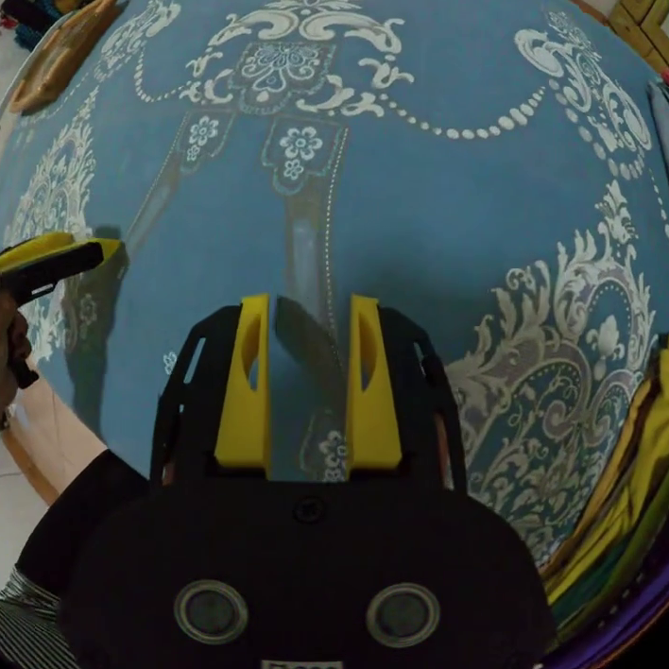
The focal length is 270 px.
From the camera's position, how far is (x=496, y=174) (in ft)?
0.948

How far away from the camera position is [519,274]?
30.2cm

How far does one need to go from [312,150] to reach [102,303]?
45.5 cm

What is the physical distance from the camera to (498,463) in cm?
32.9

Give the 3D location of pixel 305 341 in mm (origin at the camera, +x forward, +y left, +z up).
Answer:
(341, 37, -9)

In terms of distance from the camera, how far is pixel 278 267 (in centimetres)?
33.4

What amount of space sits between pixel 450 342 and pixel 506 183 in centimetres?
23.7

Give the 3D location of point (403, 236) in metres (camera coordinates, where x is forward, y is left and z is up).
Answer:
(0.314, -0.089, 0.121)

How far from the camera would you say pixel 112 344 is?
0.377 meters

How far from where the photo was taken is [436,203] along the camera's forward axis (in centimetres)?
30.5

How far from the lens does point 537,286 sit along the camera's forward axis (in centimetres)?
30.0

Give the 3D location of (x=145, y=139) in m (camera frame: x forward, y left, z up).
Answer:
(0.334, 0.356, 0.365)

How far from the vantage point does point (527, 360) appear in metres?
0.313

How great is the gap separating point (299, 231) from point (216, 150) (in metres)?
0.203

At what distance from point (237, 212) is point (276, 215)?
60 millimetres

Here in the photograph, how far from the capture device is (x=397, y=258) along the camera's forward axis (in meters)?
0.318

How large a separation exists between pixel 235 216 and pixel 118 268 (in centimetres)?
25.0

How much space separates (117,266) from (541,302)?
0.678 m
